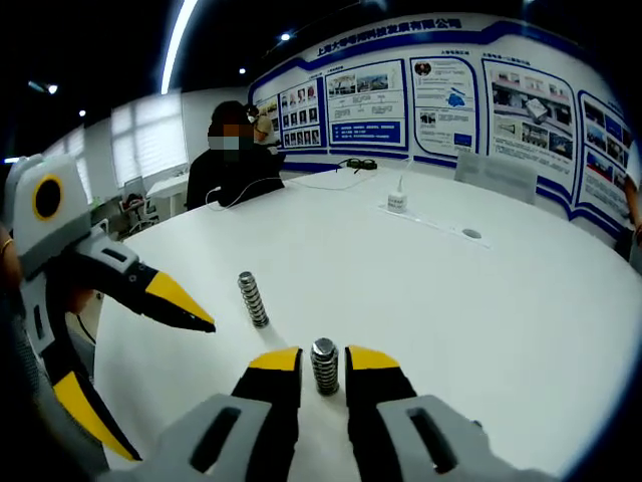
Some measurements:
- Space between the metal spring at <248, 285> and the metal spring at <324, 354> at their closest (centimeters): 8.2
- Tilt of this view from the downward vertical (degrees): 63
